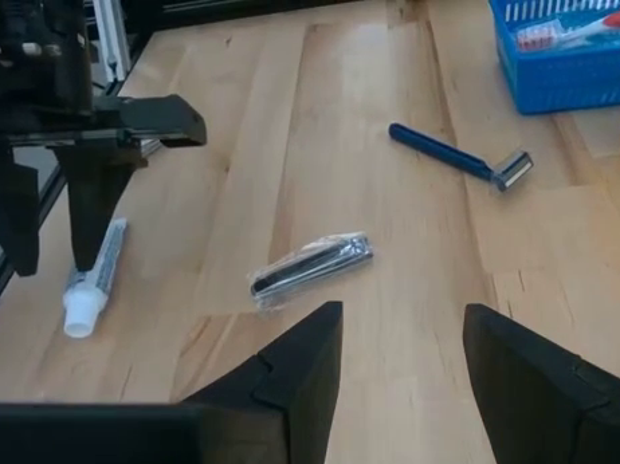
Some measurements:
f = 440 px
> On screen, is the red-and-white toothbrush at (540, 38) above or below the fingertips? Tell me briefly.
In the picture, the red-and-white toothbrush at (540, 38) is above the fingertips.
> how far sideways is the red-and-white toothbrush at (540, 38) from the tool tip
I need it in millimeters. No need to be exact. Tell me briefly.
Just about 121 mm right.
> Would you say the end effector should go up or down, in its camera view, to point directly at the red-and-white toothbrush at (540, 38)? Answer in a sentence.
Move the hand up.
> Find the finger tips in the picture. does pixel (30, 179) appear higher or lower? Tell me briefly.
Pixel (30, 179) is higher in the picture.
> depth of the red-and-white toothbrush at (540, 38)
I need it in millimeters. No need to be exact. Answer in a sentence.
I'd estimate 338 mm.
